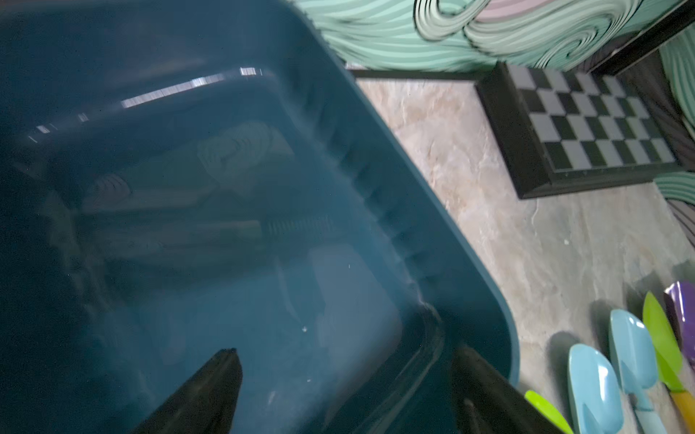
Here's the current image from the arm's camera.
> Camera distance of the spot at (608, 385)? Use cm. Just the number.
26.6
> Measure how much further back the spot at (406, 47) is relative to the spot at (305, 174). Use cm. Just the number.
7.9
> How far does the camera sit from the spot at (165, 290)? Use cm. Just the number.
17.8
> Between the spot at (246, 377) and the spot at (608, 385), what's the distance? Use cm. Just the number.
37.8
